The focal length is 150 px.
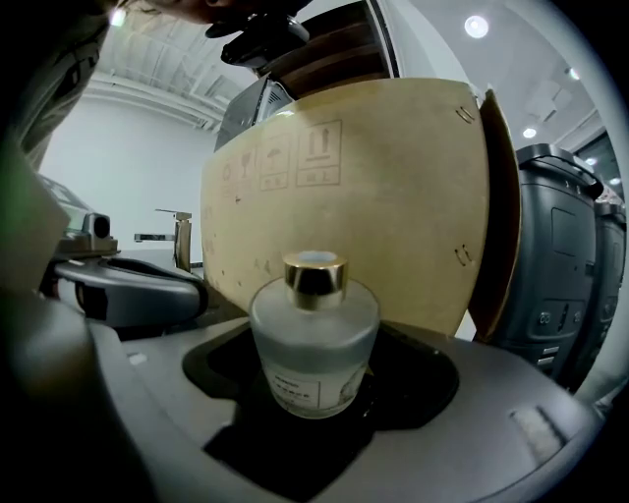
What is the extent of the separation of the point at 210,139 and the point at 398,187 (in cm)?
293.6

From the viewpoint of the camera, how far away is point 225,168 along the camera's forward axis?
0.216 m

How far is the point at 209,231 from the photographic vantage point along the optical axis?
10.78 inches

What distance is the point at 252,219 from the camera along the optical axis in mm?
193

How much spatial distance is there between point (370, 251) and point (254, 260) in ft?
0.523

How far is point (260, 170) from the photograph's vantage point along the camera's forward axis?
0.173 meters

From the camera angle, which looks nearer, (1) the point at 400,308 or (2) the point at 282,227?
(1) the point at 400,308

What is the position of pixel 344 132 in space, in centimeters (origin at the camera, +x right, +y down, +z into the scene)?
(2.5, -11.0, 11.8)

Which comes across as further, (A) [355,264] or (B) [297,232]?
(B) [297,232]

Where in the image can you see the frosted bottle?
(313, 334)

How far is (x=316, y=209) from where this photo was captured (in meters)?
0.145

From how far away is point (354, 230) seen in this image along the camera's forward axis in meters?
0.131

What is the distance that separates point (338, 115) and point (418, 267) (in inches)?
6.36

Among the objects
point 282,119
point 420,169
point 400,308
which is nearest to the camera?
point 420,169

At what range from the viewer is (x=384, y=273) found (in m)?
0.124

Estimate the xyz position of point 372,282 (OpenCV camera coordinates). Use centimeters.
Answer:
(5.1, 3.2, 13.0)

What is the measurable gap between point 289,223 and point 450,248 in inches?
6.19

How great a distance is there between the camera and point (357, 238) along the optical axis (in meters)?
0.131
